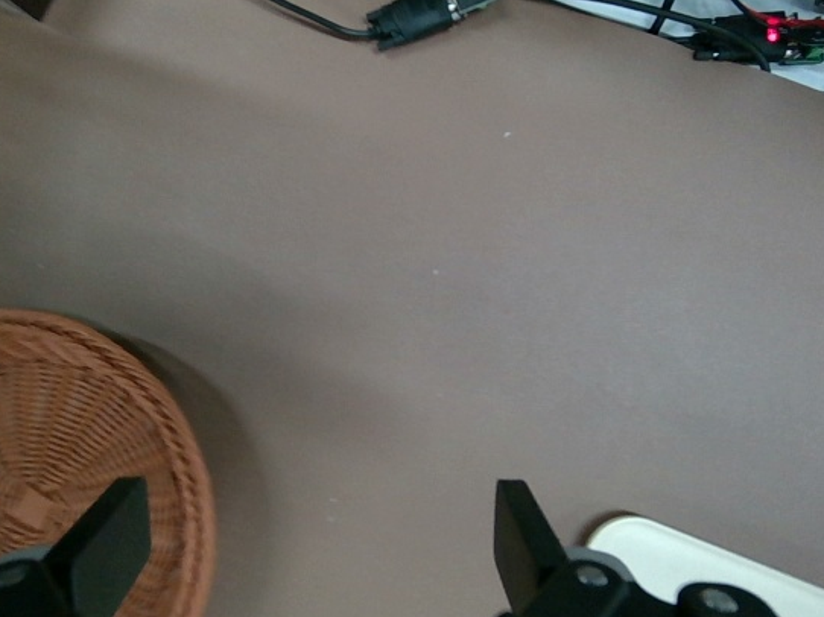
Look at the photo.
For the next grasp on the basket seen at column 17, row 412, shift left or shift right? left
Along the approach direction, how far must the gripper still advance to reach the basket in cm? around 26.3 centimetres
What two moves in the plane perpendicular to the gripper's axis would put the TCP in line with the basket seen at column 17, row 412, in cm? 24.8 centimetres left, 7.7 centimetres down
